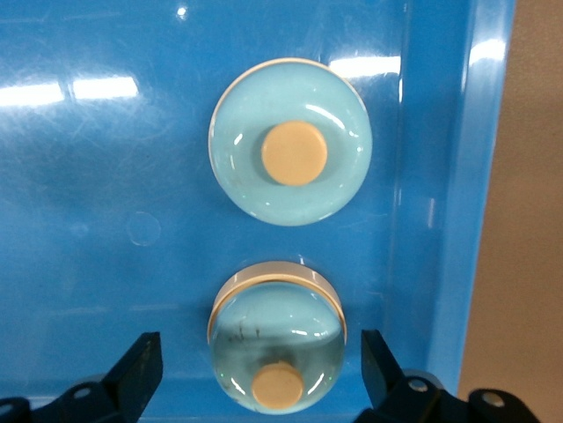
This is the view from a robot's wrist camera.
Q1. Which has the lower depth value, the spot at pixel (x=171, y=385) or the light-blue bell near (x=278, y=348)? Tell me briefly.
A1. the light-blue bell near (x=278, y=348)

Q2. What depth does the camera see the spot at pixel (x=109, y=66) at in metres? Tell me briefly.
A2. Depth: 0.135 m.

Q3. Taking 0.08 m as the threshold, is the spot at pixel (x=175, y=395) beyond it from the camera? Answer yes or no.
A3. Yes.

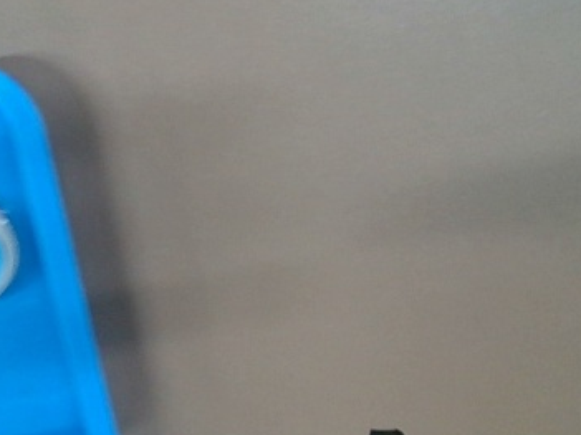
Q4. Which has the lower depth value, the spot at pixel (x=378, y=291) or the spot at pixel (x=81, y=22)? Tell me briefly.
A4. the spot at pixel (x=81, y=22)

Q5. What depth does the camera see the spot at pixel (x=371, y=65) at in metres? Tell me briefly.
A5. Depth: 0.316 m.

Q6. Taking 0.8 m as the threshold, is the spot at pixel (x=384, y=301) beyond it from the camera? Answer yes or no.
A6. No.

